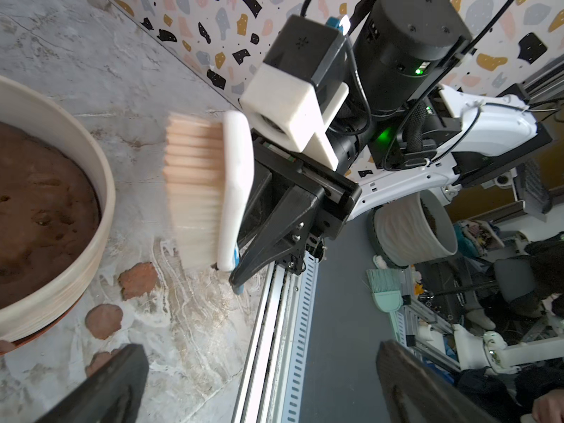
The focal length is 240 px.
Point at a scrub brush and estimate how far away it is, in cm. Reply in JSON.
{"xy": [198, 216], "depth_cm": 8.9}
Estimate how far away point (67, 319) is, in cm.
29.5
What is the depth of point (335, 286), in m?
0.595
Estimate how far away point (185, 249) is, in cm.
10.4
